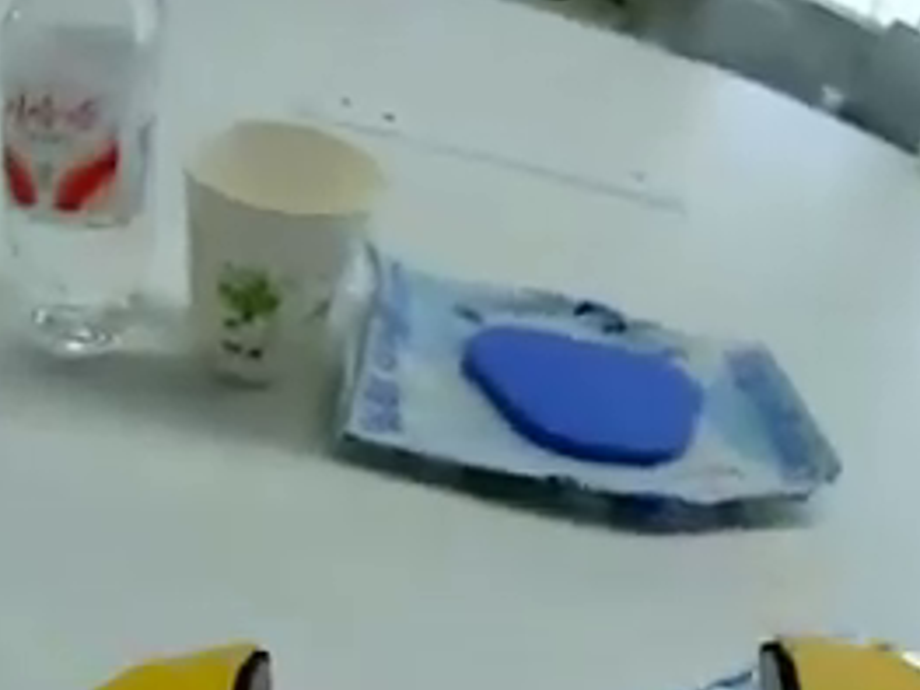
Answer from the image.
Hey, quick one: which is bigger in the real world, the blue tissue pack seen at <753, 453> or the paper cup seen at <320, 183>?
blue tissue pack

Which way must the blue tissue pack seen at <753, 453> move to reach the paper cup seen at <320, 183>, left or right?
left

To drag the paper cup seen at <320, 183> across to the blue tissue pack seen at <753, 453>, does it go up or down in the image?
down

